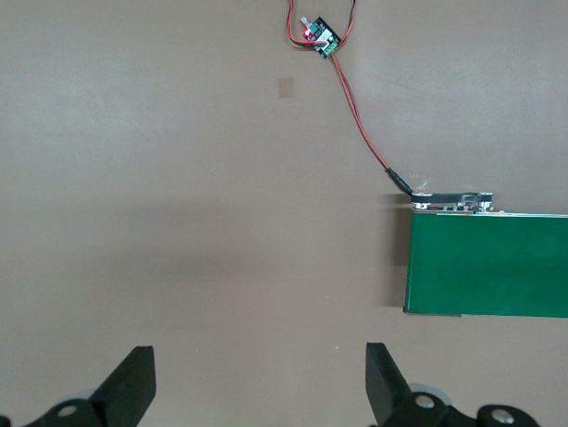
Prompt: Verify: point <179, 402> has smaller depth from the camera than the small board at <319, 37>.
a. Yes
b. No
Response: b.

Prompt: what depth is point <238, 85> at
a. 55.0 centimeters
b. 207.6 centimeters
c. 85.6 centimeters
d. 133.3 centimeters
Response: a.

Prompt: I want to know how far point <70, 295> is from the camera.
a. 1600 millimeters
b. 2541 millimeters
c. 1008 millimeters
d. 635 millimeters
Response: d.

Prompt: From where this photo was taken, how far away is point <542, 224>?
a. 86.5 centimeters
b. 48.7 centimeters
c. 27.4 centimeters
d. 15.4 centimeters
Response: b.

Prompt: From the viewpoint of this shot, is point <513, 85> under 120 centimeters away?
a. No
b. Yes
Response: b.

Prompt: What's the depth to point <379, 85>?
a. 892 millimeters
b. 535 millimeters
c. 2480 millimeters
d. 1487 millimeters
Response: b.

